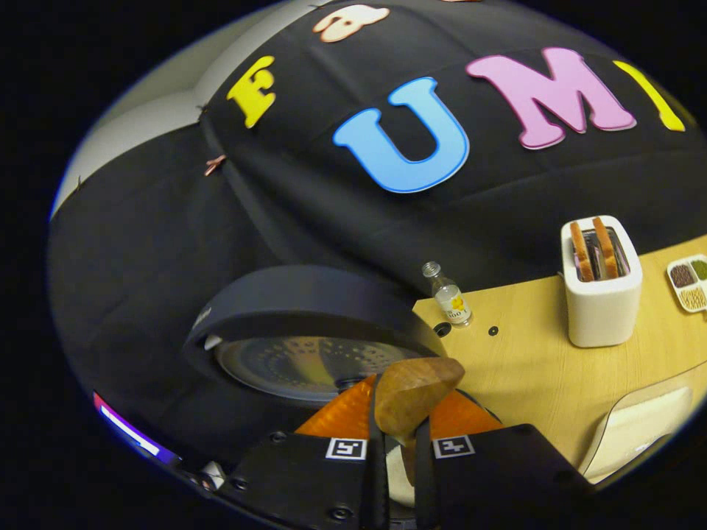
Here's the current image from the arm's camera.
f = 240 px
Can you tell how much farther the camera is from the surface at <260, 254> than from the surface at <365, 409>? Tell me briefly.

Around 0.748 m deeper.

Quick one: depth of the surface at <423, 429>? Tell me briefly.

The depth is 0.073 m.

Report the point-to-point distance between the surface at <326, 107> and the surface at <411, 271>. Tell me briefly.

Roughly 0.579 m in a straight line.

